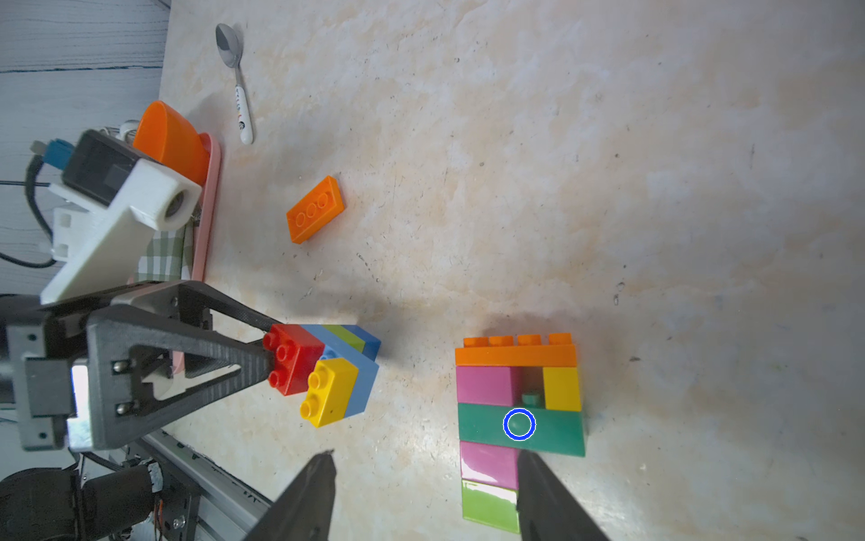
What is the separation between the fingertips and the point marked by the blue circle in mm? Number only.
72

